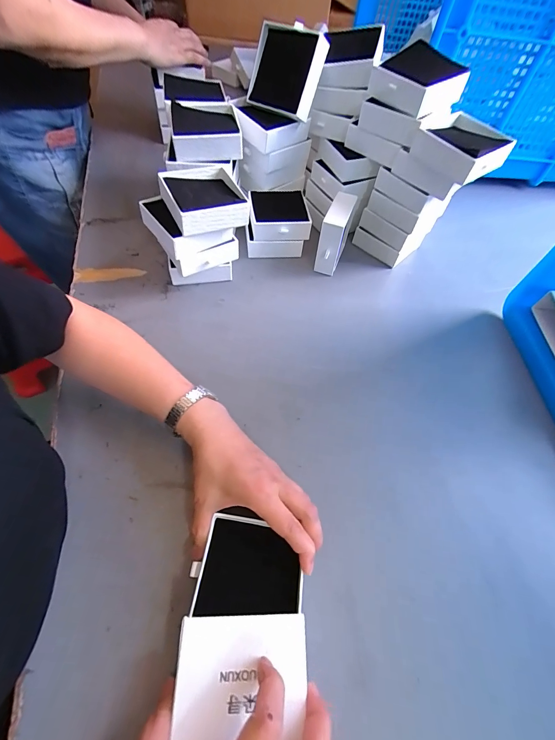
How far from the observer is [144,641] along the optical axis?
274mm

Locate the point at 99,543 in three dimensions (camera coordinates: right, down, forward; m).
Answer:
(-0.164, 0.161, 0.304)

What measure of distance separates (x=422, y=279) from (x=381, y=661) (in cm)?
49.9

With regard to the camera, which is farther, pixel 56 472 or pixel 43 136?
pixel 43 136

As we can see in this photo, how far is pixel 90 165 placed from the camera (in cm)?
66.4

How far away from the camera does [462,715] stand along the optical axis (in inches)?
10.30

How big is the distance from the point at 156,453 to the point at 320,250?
365mm

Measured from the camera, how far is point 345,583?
308 mm

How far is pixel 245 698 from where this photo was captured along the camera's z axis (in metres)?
0.228

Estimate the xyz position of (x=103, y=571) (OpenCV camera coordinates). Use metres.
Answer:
(-0.155, 0.179, 0.293)

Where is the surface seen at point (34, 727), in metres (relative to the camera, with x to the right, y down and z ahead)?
(-0.178, 0.262, 0.241)

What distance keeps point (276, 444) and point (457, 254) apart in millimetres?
497

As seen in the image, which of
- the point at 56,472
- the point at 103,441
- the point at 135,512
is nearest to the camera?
the point at 56,472

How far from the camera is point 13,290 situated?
0.828 ft

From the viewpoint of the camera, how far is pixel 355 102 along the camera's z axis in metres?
0.467

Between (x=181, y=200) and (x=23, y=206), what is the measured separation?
1.544 ft

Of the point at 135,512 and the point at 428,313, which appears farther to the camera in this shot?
the point at 428,313

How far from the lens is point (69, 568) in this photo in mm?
290

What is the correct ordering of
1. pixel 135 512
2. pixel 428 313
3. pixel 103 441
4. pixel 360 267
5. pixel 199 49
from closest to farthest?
pixel 135 512
pixel 103 441
pixel 428 313
pixel 360 267
pixel 199 49

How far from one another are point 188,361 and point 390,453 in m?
0.267

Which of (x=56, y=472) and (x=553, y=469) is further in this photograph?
(x=553, y=469)

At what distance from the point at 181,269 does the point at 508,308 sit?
1.599 feet

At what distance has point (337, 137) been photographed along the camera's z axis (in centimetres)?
50.3
